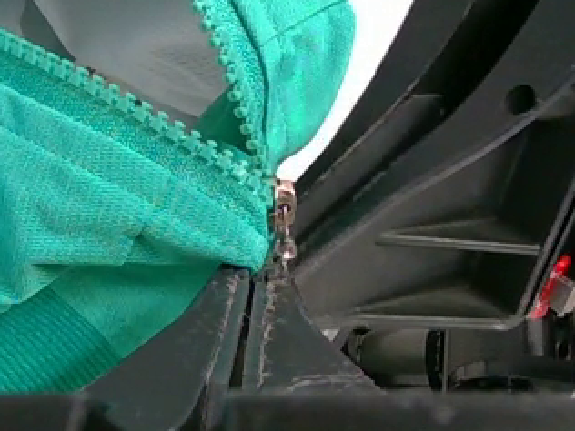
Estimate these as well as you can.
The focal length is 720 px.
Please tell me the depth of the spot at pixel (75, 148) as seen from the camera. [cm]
14.0
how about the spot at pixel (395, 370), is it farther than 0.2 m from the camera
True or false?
True
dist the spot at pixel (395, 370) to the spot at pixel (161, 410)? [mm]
412
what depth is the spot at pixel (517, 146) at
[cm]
18.2
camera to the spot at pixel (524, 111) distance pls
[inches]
6.5
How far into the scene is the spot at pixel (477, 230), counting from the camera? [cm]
18.6
